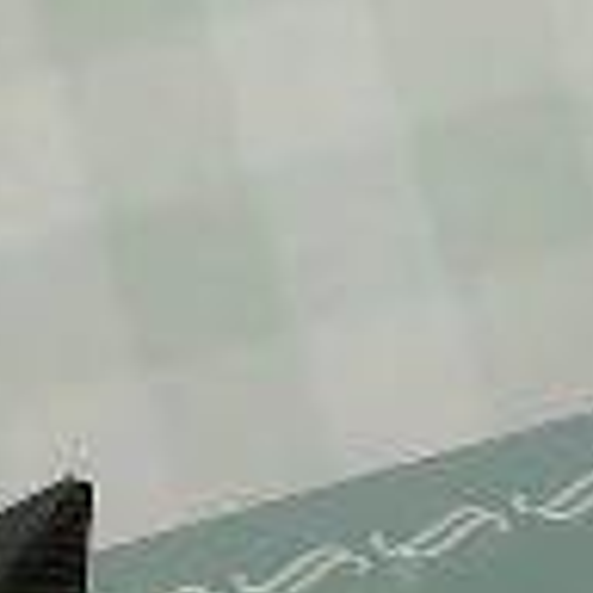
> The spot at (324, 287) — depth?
From the viewpoint of this photo, the spot at (324, 287) is 35.5 centimeters away.
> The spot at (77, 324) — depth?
From the viewpoint of this photo, the spot at (77, 324) is 36.2 centimeters away.
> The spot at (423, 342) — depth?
From the viewpoint of this photo, the spot at (423, 342) is 35.2 centimeters away.
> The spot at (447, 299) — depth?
From the viewpoint of this photo, the spot at (447, 299) is 35.1 centimeters away.
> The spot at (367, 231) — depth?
From the viewpoint of this photo, the spot at (367, 231) is 35.3 centimeters away.
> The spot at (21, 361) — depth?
From the viewpoint of this photo, the spot at (21, 361) is 36.4 centimeters away.
